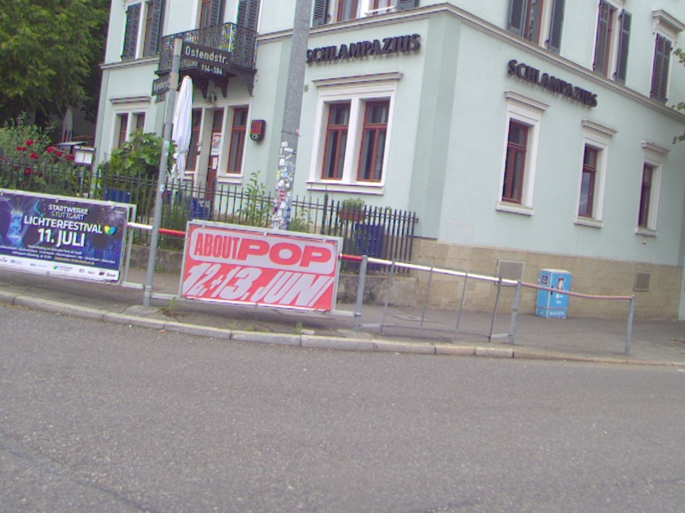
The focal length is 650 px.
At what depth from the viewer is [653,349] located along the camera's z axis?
1196cm

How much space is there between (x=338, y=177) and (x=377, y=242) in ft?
10.1

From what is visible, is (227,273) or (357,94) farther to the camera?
(357,94)

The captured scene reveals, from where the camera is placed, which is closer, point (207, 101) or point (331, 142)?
point (331, 142)

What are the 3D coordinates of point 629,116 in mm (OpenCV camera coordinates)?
(7692, -3611, 16610)

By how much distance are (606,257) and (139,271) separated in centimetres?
1168

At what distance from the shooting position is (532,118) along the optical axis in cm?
1406

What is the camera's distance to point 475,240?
1327 centimetres

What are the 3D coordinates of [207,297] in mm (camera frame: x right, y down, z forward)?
(-1619, 469, 8028)

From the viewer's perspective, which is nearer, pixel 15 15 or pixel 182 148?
pixel 182 148

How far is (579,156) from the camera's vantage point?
15.3 m

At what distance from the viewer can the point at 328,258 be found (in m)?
8.23

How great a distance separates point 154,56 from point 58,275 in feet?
45.0

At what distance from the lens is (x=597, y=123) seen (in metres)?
15.4

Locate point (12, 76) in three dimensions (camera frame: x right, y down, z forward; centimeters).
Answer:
(-1161, -619, 2355)

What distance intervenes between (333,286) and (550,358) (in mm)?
3353

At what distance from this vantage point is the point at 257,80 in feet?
53.2

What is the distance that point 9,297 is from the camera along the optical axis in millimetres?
7688

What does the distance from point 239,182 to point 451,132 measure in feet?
20.3

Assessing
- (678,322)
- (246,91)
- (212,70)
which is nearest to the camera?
(212,70)

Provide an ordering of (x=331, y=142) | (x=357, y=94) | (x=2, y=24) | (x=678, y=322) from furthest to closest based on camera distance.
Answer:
(x=2, y=24), (x=678, y=322), (x=331, y=142), (x=357, y=94)

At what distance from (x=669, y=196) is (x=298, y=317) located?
1428 centimetres

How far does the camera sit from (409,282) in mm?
12172
